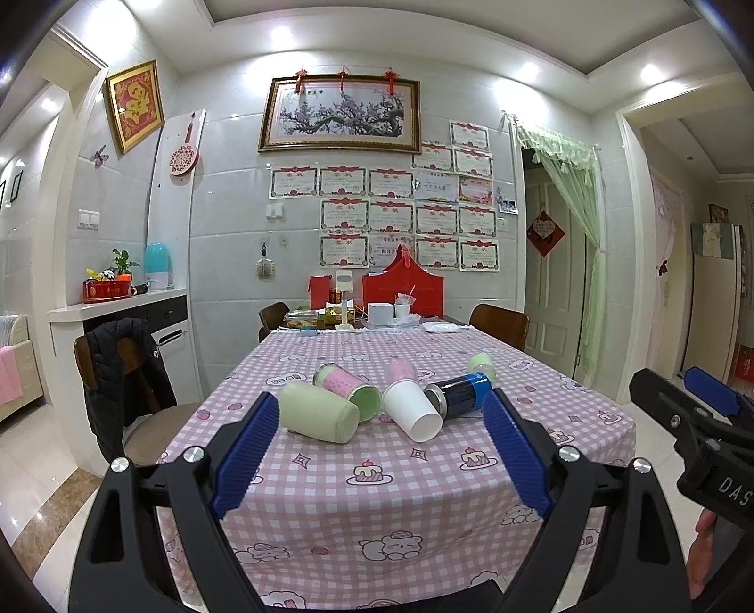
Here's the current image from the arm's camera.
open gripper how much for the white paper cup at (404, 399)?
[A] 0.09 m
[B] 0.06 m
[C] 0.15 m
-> [B] 0.06 m
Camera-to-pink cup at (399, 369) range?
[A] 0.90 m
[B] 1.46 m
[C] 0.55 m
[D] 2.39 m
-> [C] 0.55 m
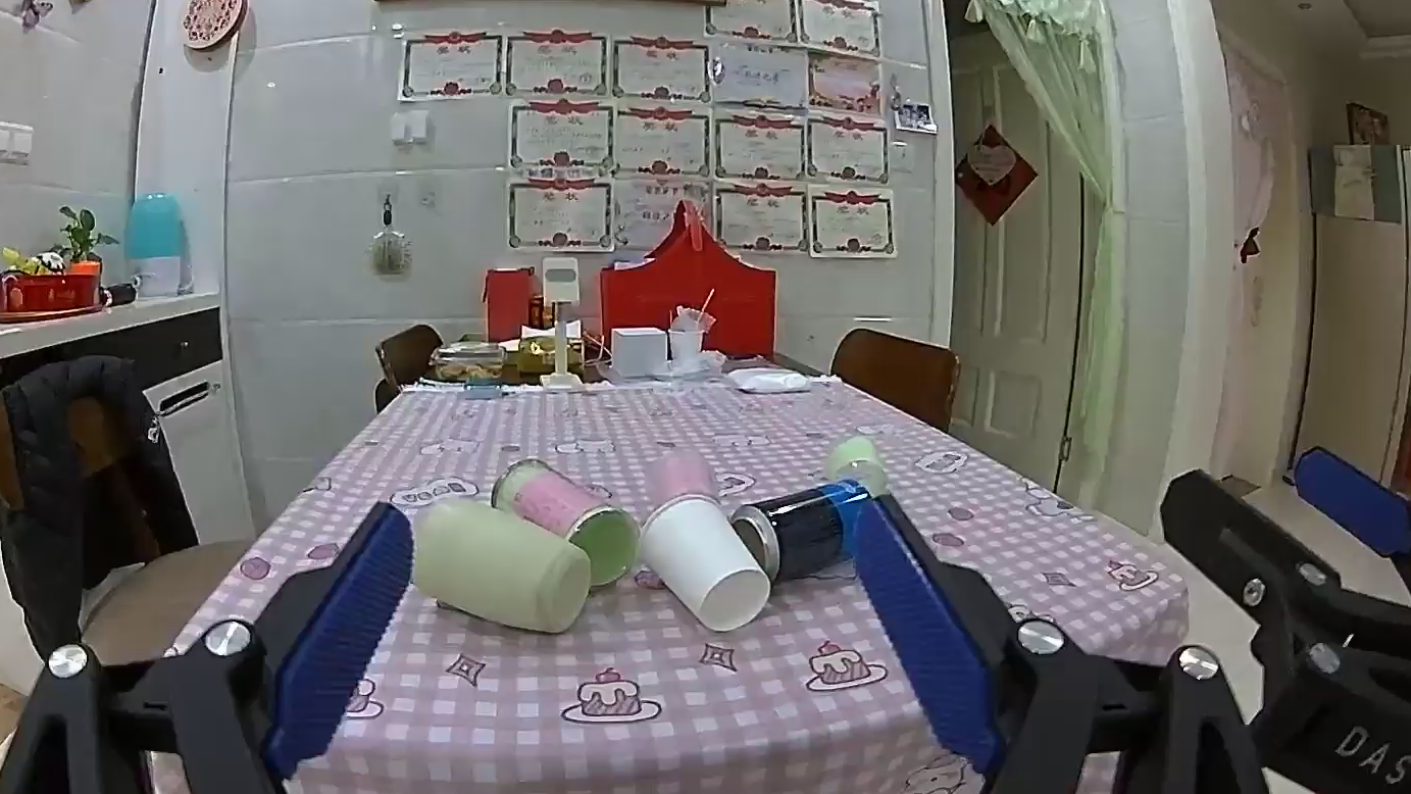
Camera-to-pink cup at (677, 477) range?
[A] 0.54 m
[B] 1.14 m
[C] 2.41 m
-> [A] 0.54 m
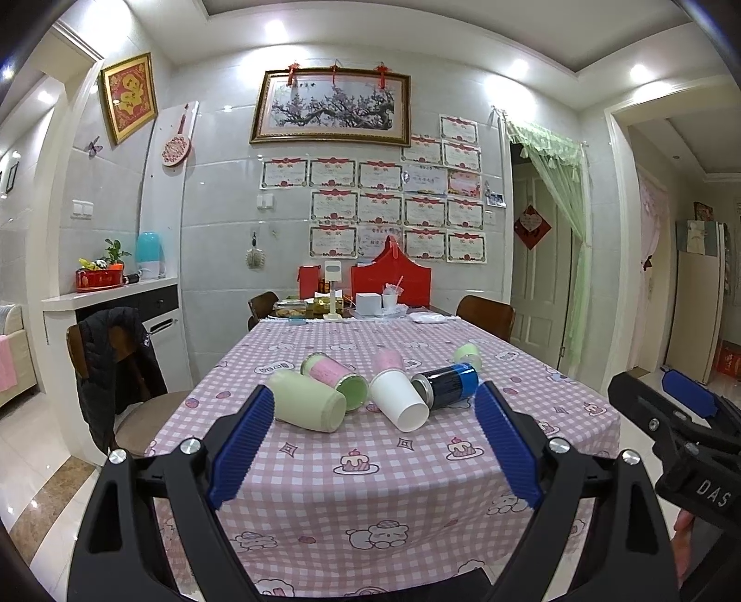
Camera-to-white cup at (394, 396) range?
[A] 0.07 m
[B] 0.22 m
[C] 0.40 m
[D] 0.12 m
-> [C] 0.40 m
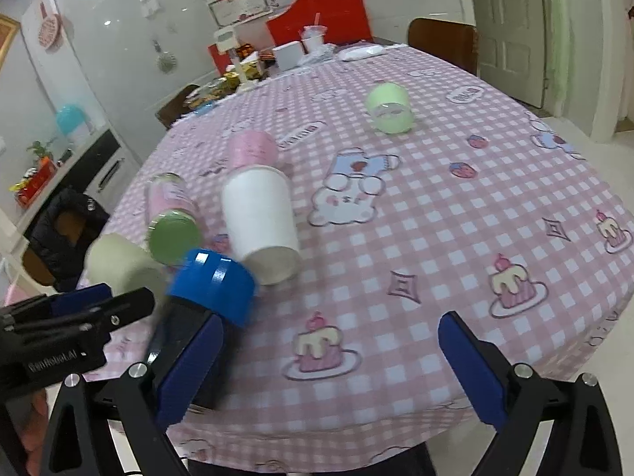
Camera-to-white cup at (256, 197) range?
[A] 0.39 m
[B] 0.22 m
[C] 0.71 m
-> [B] 0.22 m
